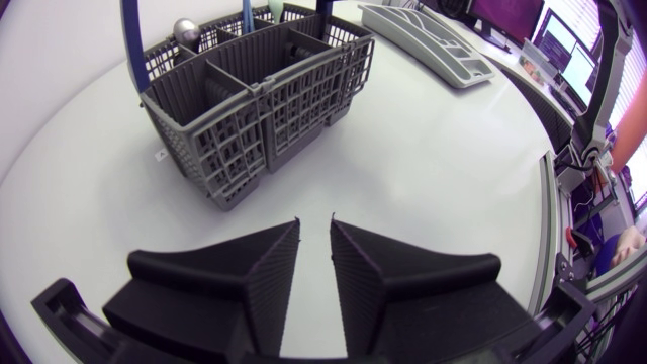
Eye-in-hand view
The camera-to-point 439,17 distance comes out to nine hundred two millimetres.
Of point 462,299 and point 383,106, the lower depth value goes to point 462,299.
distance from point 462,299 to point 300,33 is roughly two hundred seventy millimetres
